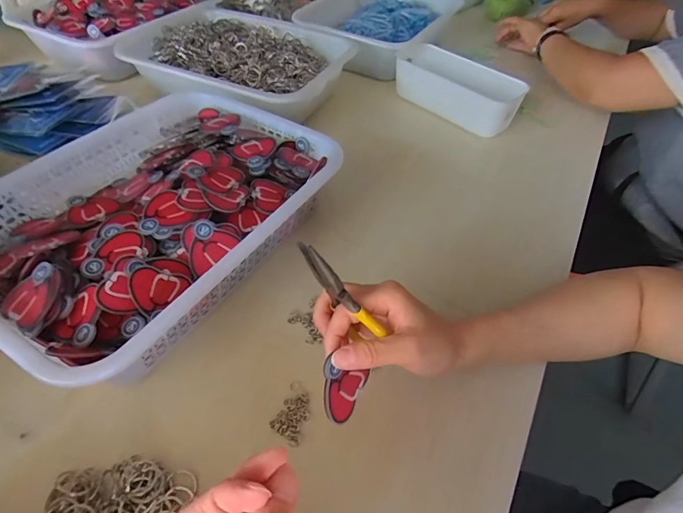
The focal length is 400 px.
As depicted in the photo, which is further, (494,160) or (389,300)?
(494,160)

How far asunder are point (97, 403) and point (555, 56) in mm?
833

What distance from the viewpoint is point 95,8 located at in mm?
692

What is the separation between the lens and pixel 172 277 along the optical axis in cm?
35.4

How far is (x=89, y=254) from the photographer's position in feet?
1.200

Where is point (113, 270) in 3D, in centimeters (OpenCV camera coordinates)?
(-18.8, 1.1, 33.3)

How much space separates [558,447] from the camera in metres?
0.996

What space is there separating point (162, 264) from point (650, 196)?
830 mm

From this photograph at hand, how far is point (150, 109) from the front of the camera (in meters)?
0.511

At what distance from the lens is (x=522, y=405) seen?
1.185 feet

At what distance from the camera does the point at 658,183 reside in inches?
28.06

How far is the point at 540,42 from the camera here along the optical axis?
72.9cm

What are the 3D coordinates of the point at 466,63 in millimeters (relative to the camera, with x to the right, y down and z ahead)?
(205, -317, 660)

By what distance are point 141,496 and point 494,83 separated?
2.241ft

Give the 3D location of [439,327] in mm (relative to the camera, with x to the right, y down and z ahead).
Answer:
(73, 54, 301)

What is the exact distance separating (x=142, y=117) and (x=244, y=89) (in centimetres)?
13.5

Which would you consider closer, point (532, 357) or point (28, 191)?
point (532, 357)

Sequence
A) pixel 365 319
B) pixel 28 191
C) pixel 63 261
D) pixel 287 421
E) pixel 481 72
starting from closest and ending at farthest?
pixel 365 319 < pixel 287 421 < pixel 63 261 < pixel 28 191 < pixel 481 72

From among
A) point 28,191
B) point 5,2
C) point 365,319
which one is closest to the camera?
point 365,319

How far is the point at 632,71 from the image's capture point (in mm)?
593

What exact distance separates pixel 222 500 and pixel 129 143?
45.5 centimetres

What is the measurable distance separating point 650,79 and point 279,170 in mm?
559

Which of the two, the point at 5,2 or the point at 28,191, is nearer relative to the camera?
the point at 28,191
